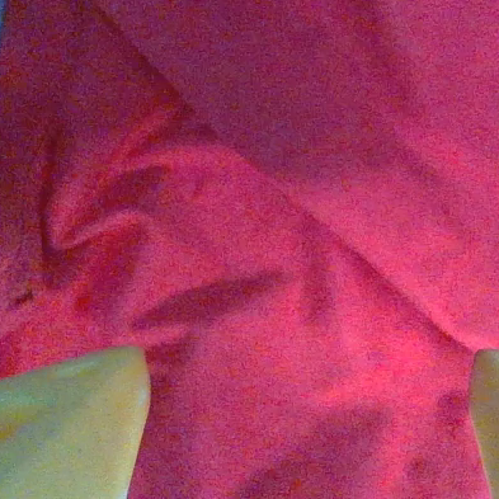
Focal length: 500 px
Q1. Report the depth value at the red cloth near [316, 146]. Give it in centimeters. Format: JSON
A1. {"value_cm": 15.1}

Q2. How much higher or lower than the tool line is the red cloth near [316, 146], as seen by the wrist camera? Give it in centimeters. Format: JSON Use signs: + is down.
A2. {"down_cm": -1.7}

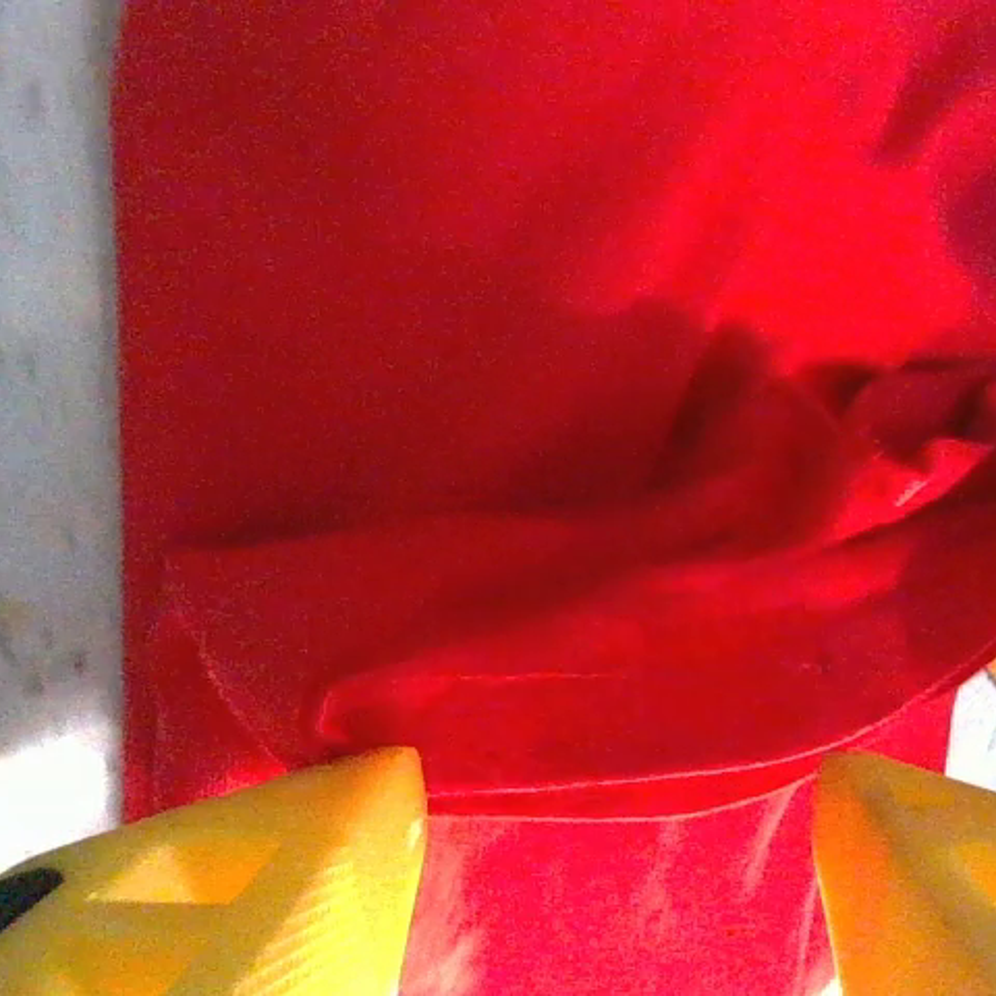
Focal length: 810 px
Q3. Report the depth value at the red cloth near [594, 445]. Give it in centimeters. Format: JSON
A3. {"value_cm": 12.6}

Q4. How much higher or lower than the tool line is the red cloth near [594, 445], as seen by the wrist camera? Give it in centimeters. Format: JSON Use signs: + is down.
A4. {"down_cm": -2.3}

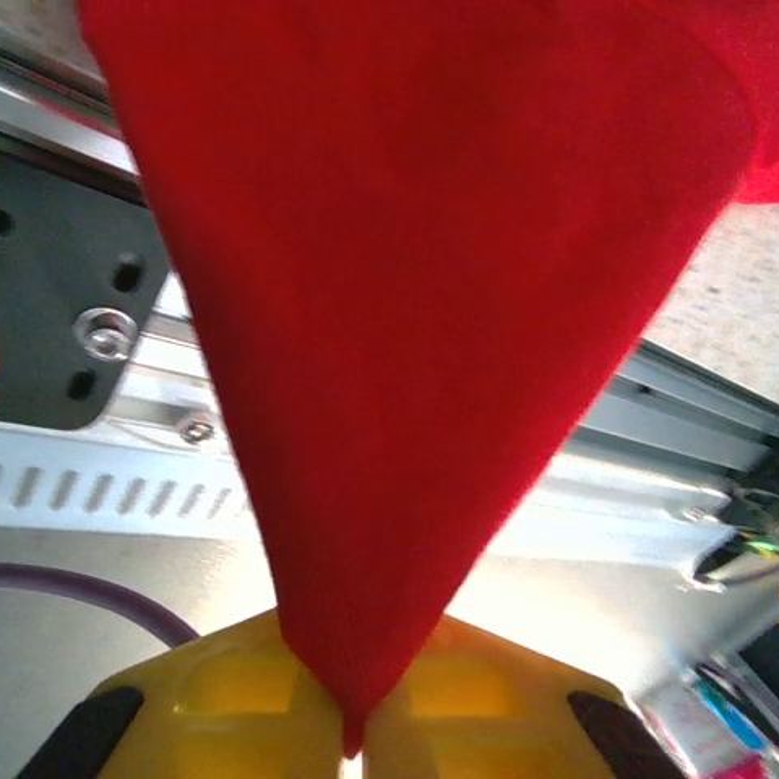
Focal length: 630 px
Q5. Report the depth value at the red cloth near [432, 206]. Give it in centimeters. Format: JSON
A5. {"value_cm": 12.9}

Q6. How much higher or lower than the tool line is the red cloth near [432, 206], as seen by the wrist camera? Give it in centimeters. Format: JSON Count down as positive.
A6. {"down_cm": -4.7}

